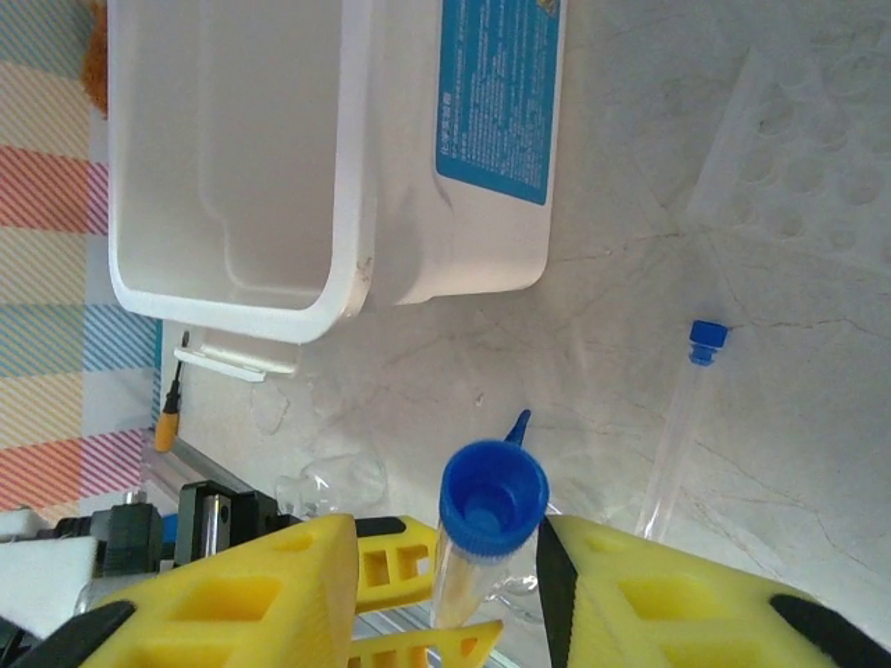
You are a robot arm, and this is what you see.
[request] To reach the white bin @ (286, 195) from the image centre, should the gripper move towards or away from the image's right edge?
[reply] away from
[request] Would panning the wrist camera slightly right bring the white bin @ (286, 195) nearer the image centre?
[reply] no
